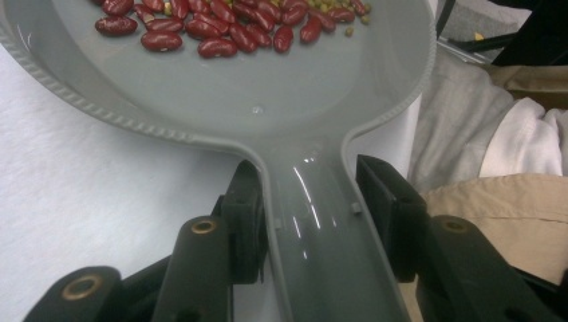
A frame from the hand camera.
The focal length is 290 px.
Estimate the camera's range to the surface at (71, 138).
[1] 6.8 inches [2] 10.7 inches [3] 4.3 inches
[3]
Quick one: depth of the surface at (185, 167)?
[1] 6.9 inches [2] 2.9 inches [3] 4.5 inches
[3]
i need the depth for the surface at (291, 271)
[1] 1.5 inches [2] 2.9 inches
[2]
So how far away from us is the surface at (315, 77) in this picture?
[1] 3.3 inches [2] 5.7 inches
[2]
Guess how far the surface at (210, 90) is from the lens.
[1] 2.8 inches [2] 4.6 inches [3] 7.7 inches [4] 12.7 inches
[2]
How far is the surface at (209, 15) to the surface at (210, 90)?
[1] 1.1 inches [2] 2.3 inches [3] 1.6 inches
[3]
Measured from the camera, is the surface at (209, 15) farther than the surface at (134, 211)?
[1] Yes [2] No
[1]
